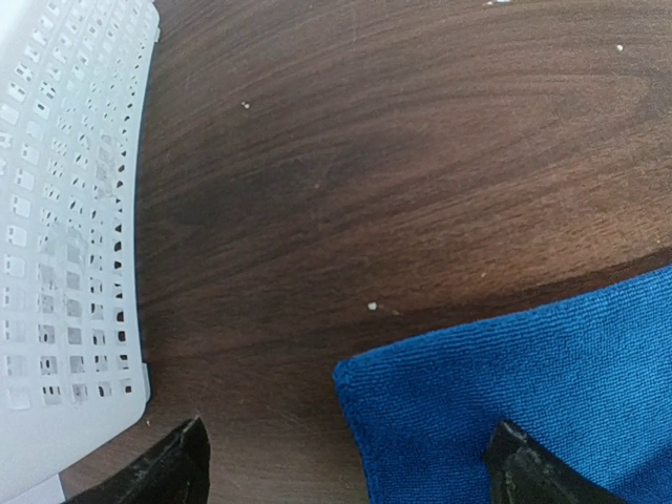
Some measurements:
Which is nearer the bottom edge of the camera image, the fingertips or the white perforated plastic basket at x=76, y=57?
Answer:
The fingertips
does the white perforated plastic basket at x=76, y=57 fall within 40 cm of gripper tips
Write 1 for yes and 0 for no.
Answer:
1
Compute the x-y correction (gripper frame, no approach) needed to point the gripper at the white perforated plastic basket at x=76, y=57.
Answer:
12.8 cm to the left; 12.8 cm up
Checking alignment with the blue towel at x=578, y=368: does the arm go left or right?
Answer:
Right
